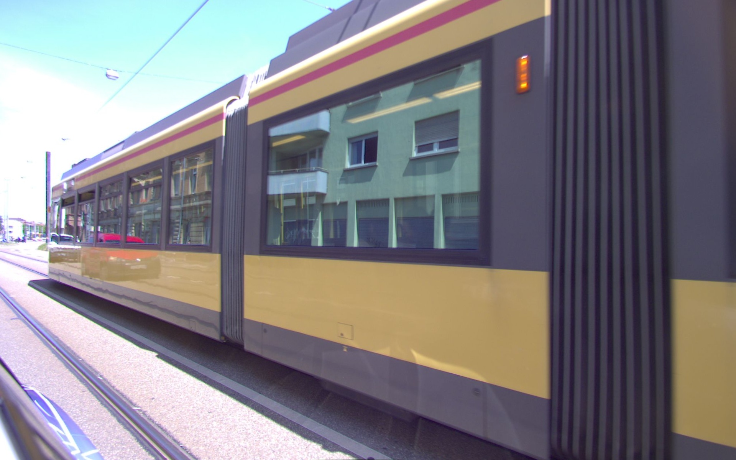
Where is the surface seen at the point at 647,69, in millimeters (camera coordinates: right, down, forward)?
(1266, -686, 1699)

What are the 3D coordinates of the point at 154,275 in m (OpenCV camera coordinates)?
(-2.99, 0.66, 5.51)

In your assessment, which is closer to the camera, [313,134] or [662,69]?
[662,69]

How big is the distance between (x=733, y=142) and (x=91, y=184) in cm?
951

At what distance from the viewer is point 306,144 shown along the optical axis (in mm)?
3278

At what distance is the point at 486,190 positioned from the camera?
2536 mm

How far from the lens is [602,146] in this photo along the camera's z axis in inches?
70.0

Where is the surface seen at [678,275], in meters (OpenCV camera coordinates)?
(1.32, 0.19, 1.60)

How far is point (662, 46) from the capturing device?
1.62 m

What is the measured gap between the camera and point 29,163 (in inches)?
1500

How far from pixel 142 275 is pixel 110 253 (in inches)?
68.5

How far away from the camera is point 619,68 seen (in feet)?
6.19

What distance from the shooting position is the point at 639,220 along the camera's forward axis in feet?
5.57

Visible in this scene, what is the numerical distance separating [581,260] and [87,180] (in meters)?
9.63

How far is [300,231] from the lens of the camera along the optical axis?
10.7 feet

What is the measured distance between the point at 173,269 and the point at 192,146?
158 cm

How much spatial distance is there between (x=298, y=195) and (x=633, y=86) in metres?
2.41

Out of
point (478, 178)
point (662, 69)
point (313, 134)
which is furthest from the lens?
point (313, 134)

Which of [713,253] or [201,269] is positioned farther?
[201,269]

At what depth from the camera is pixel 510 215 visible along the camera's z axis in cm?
205

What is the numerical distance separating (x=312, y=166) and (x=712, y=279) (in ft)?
8.51

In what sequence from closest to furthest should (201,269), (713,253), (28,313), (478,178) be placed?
(713,253) < (478,178) < (201,269) < (28,313)

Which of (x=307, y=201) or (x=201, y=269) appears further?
(x=201, y=269)
